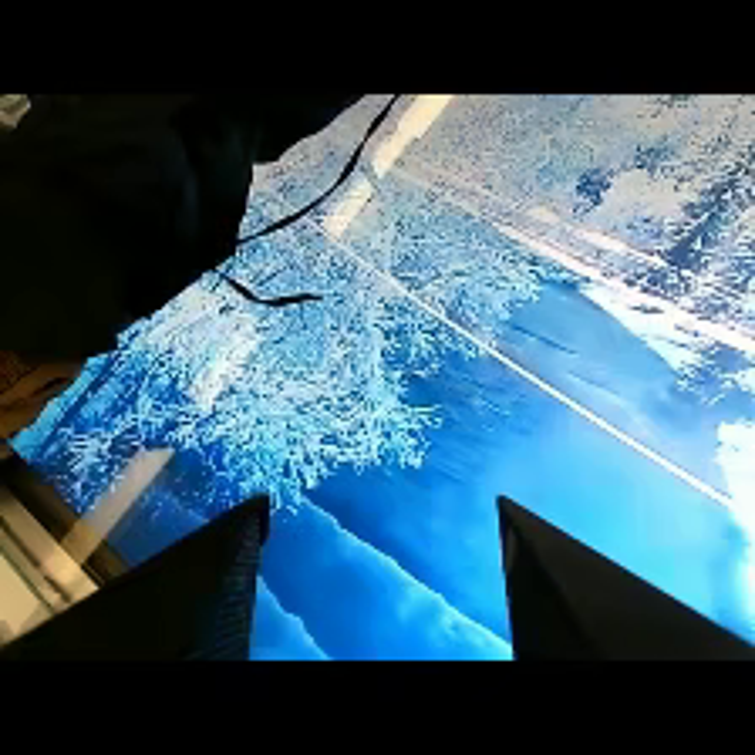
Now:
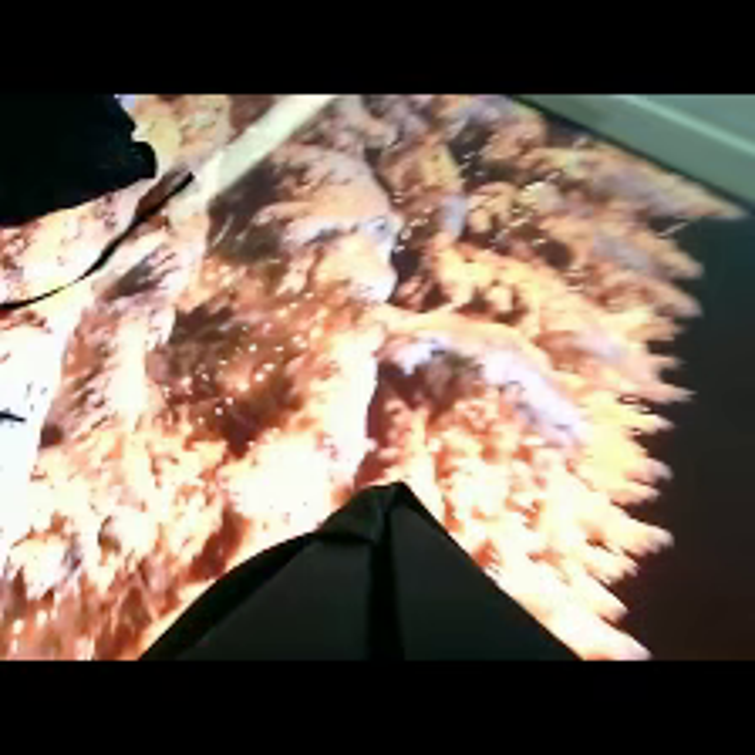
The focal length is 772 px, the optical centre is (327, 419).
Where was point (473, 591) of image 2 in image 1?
on the gripper
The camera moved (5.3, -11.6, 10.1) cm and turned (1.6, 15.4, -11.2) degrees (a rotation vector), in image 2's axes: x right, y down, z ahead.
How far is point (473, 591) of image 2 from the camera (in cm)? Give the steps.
Same point in image 1: it moves with the camera, so can't triangulate
Depth ≈ 12.3 cm
